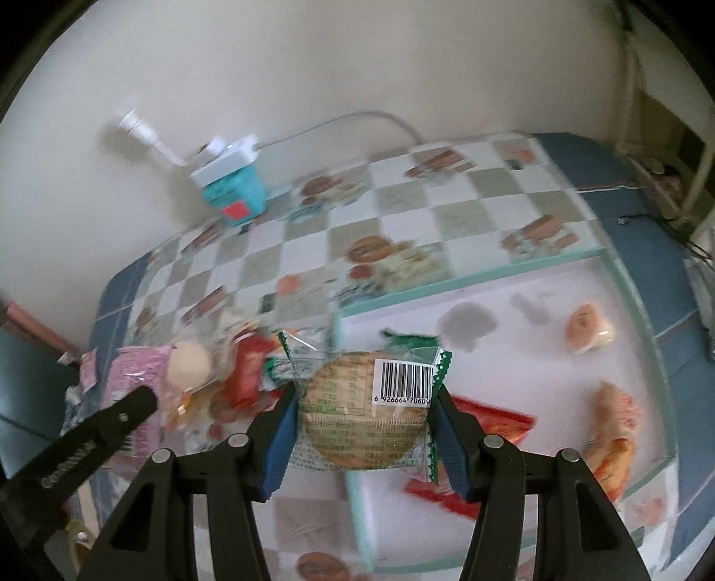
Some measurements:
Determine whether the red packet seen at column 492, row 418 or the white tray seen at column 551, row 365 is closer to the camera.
the red packet

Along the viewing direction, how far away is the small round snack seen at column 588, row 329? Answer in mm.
169mm

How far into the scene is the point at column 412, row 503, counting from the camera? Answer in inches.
7.0in

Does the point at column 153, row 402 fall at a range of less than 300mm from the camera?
yes

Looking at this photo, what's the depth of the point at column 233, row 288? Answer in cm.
34.0cm

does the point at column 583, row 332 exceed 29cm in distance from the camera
no

